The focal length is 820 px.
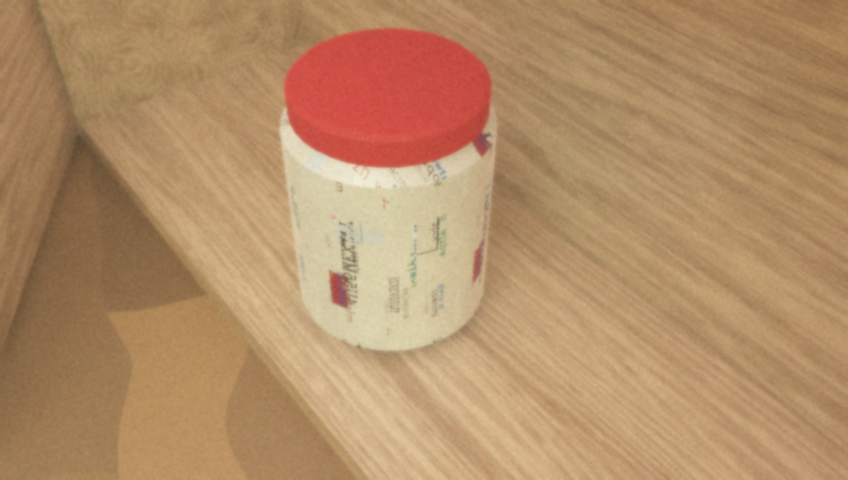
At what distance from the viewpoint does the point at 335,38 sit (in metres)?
0.339

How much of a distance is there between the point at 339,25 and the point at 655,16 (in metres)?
0.251

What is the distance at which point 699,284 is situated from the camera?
0.359 meters

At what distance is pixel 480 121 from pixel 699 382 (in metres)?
0.153

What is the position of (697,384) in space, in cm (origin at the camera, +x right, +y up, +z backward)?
(11.9, -6.3, -35.7)

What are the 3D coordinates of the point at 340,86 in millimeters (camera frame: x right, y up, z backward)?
(-32, 58, -312)

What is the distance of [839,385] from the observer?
321 millimetres

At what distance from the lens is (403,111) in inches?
11.82

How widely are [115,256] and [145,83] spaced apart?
0.131 metres

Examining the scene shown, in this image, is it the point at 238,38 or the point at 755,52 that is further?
the point at 238,38

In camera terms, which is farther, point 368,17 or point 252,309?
point 368,17

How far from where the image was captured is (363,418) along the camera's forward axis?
1.124 feet

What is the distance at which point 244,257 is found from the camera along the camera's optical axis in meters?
0.412

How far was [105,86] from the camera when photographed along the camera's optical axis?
491 millimetres

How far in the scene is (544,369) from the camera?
36.3 centimetres

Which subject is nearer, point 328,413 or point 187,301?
point 328,413

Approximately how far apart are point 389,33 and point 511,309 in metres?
0.139
